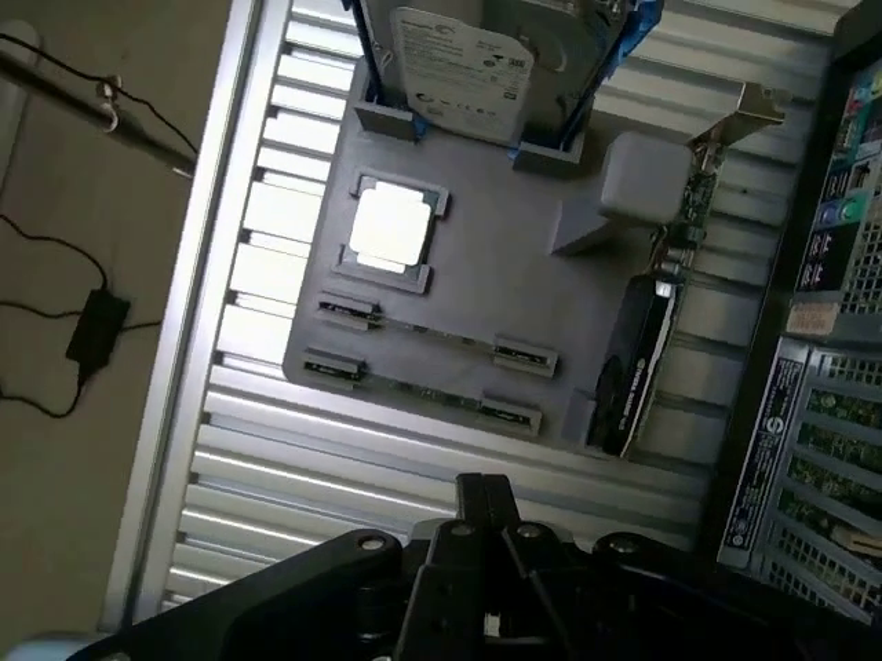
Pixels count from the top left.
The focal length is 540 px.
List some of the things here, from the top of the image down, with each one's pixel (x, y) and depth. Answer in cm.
silver hard drive: [505, 72]; 23.6 cm
gray plastic tray: [495, 271]; 33.1 cm
black power adapter: [102, 318]; 116.1 cm
black graphics card: [640, 335]; 26.1 cm

